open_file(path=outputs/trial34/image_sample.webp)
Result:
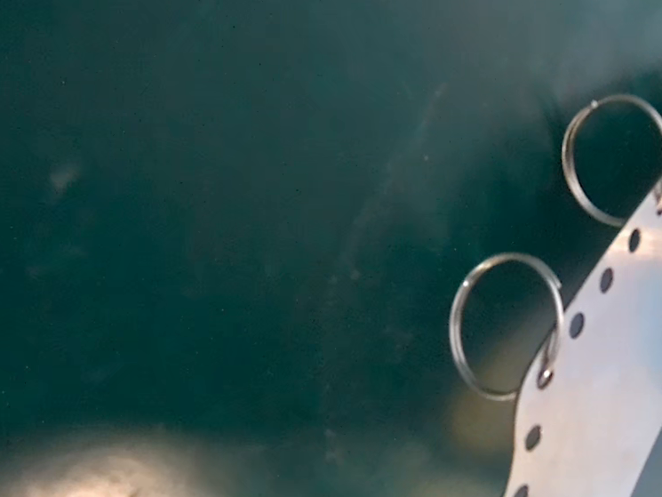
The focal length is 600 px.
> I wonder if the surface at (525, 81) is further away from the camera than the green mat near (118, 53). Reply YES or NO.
YES
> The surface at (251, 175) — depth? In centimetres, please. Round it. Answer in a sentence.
It's 9 cm away.
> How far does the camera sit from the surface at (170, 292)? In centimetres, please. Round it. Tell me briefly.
Around 9 cm.
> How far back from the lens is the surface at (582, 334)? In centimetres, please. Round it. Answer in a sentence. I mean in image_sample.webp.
The camera is 11 cm from the surface at (582, 334).
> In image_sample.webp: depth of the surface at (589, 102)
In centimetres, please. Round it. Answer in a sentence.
The camera is 11 cm from the surface at (589, 102).
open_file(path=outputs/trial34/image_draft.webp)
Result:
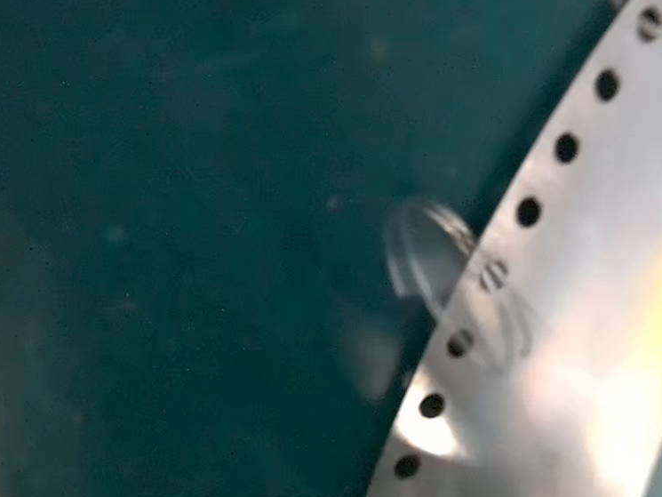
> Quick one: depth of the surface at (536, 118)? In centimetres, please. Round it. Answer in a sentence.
The camera is 8 cm from the surface at (536, 118).
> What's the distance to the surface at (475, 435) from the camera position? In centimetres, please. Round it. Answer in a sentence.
The camera is 9 cm from the surface at (475, 435).
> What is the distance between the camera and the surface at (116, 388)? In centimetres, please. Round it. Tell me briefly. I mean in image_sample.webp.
Looks like 9 cm.
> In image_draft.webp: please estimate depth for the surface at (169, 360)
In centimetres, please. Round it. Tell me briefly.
Looks like 8 cm.
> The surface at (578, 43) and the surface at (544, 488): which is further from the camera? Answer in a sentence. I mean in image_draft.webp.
The surface at (544, 488) sits farther back.
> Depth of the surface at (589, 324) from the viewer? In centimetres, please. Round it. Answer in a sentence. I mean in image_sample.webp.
I'd estimate 11 cm.
